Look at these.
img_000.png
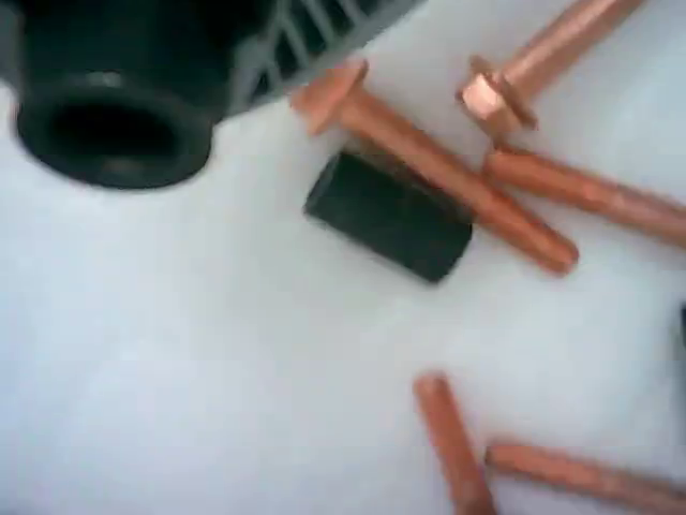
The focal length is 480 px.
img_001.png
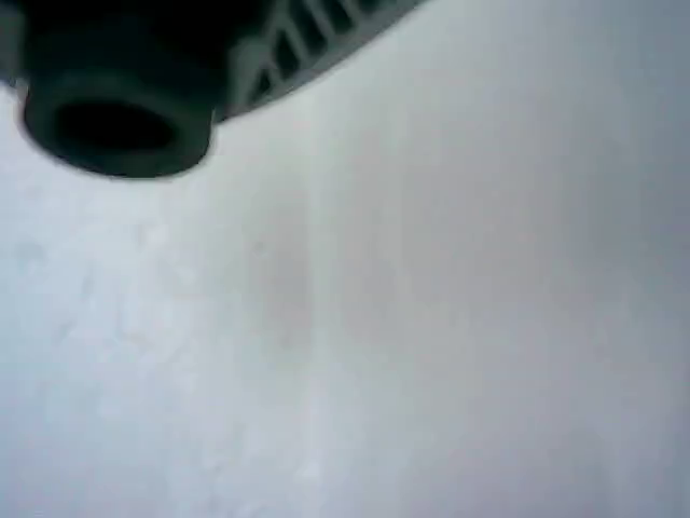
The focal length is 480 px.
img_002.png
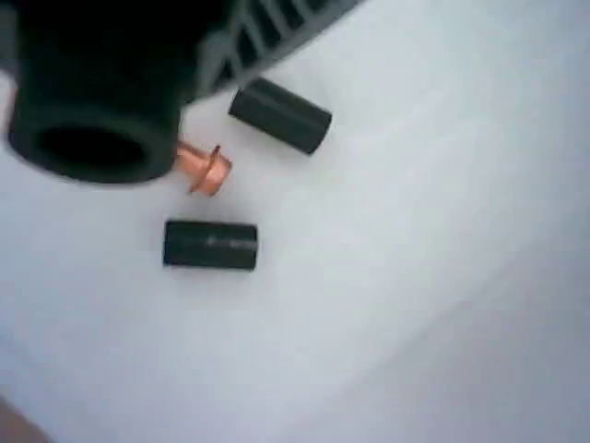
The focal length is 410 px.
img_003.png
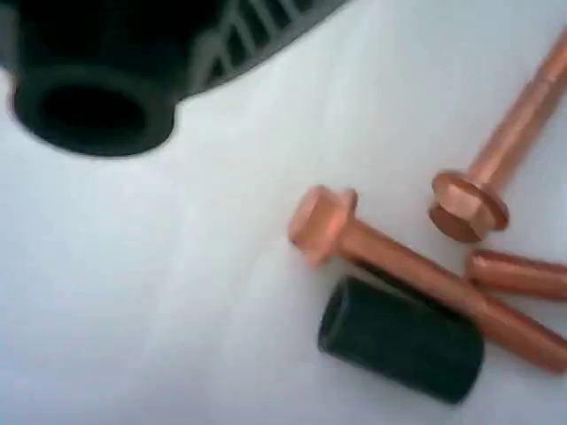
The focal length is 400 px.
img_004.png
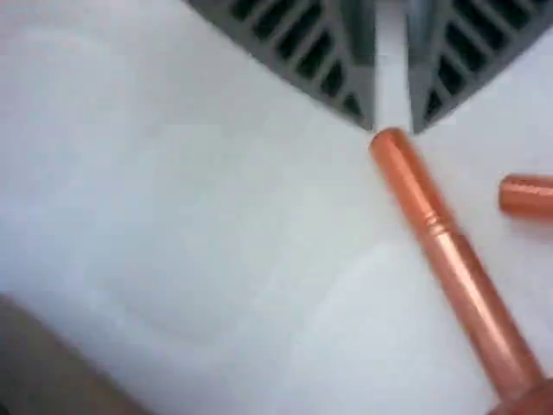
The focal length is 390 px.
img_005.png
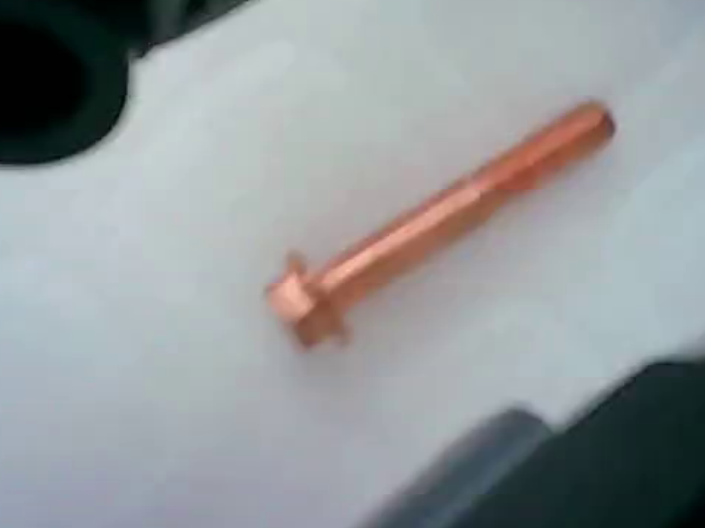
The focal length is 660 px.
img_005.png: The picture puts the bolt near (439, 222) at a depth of 30 centimeters.
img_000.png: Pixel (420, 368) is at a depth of 24 centimeters.
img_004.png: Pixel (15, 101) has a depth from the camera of 16 centimeters.
